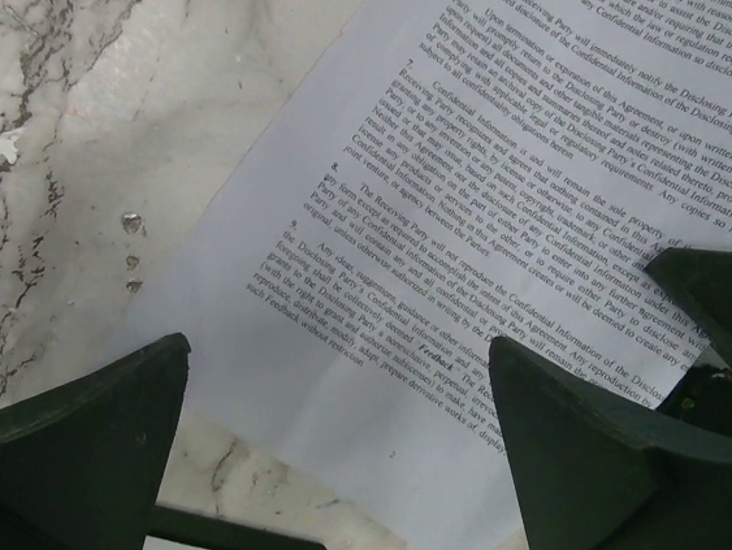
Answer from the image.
The picture puts point 150,142 at a depth of 15.5cm.
Point 652,126 lies at roughly 18.8cm from the camera.
In this image, the depth of point 226,282 is roughly 17.2cm.
The Euclidean distance from point 652,126 to point 103,186 measures 18.9cm.
Point 150,142 lies at a distance from point 549,232 of about 14.0cm.
The camera is separated from point 549,232 by 18.8cm.
